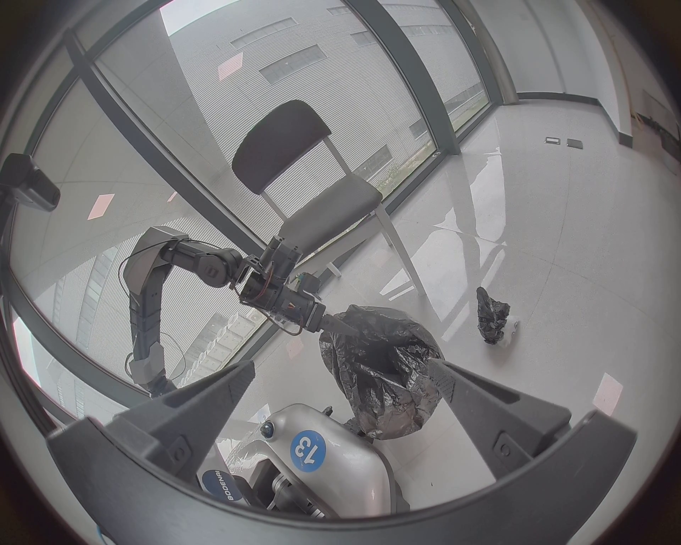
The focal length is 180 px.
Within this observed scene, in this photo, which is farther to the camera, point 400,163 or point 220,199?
point 400,163

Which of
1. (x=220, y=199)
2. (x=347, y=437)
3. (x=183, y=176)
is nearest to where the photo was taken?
(x=347, y=437)

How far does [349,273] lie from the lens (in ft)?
3.300

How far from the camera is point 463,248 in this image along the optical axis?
2.187 feet

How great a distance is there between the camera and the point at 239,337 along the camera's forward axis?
103.0 centimetres

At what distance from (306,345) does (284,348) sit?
166 mm

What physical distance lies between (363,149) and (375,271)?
0.719 metres

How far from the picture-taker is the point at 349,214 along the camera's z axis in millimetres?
424

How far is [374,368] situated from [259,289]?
0.929ft

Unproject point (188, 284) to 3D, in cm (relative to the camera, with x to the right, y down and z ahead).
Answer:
(-78.1, 5.7, 78.6)

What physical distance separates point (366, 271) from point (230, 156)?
86.3 centimetres

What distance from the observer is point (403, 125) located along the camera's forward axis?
983 millimetres

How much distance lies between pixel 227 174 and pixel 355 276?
0.806 metres

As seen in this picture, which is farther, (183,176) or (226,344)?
(226,344)

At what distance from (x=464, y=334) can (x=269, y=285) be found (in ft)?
1.864

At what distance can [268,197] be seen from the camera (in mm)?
715

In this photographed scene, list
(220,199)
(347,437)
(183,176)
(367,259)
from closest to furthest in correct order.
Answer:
1. (347,437)
2. (183,176)
3. (220,199)
4. (367,259)

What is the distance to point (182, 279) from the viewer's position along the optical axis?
764 mm

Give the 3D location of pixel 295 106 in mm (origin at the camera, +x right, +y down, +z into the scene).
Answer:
(-155, -591, 502)

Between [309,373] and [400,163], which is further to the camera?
[400,163]

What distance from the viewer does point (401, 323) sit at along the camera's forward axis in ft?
1.160

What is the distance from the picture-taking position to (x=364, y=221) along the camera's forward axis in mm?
450

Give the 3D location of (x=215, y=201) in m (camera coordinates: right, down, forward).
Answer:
(-0.539, -0.313, 0.676)
